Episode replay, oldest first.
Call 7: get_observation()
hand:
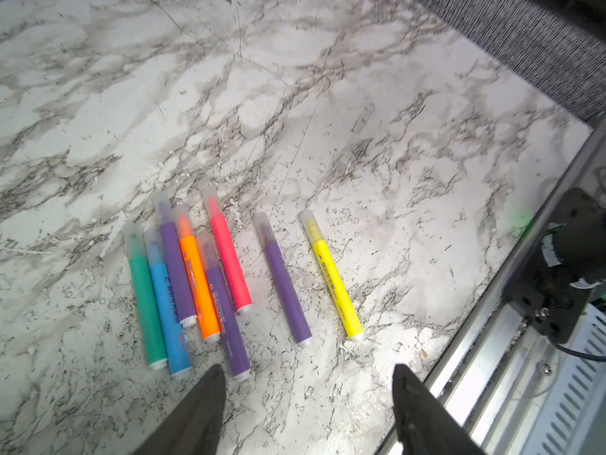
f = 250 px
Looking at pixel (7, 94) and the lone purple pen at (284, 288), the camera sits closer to the lone purple pen at (284, 288).
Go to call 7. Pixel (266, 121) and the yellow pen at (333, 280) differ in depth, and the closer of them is the yellow pen at (333, 280).
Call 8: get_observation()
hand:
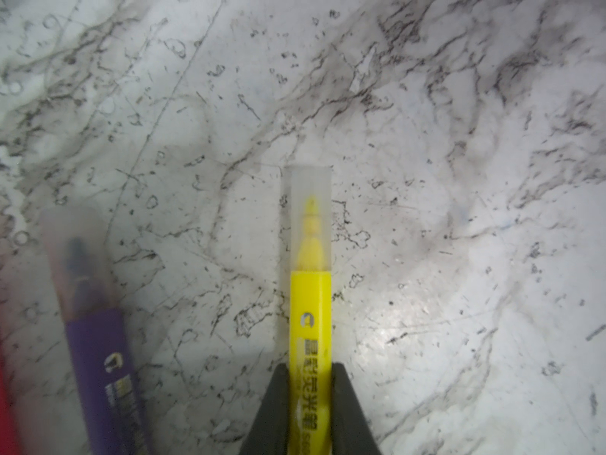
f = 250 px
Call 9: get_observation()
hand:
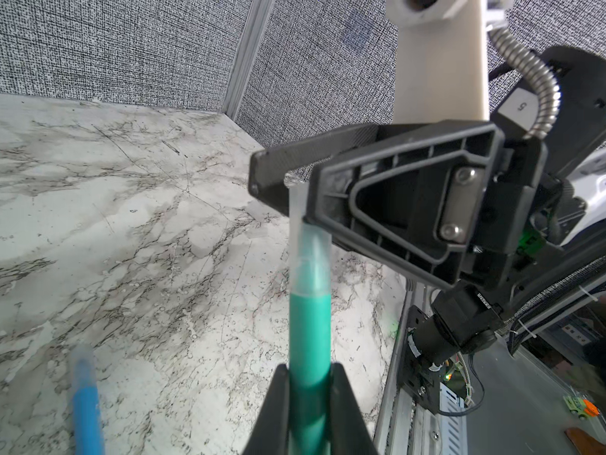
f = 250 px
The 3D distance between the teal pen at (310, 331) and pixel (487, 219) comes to 9 cm.
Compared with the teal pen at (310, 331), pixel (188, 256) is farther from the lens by 27 cm.
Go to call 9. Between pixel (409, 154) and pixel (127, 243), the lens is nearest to pixel (409, 154).
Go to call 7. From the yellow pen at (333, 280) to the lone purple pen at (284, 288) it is 5 cm.
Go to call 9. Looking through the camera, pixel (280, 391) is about 8 cm away.
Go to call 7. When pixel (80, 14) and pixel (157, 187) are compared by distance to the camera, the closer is pixel (157, 187).
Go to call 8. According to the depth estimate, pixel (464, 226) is 10 cm from the camera.
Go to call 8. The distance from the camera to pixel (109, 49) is 10 cm.
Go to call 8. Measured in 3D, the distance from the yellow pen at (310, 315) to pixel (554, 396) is 11 cm.
